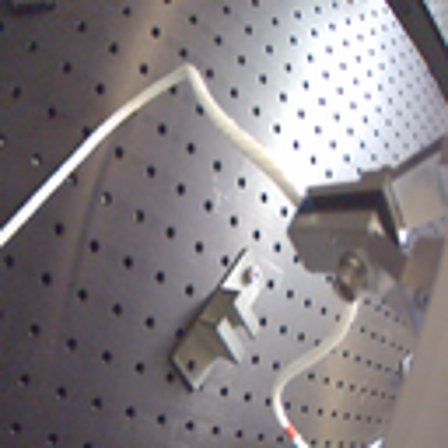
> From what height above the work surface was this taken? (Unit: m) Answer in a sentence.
The lens's height over the work surface is 0.226m.
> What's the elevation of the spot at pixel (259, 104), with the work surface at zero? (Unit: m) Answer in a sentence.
Measured up from the work surface, the spot at pixel (259, 104) is at 0.000m.
